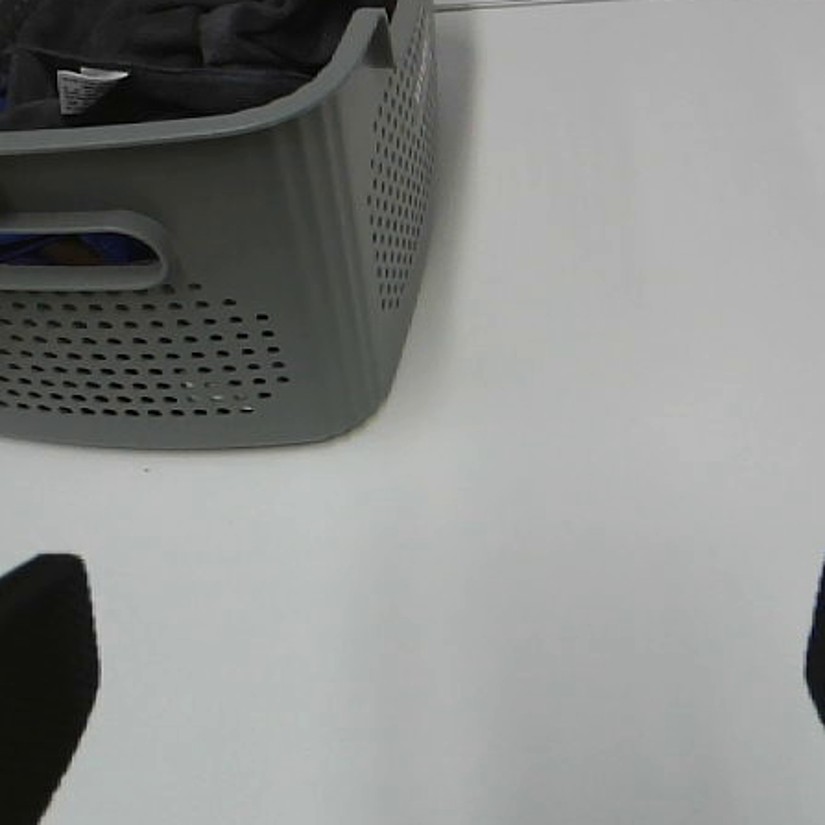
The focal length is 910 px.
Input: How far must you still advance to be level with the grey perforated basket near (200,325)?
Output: around 25 cm
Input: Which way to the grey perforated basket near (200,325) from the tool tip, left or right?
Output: left
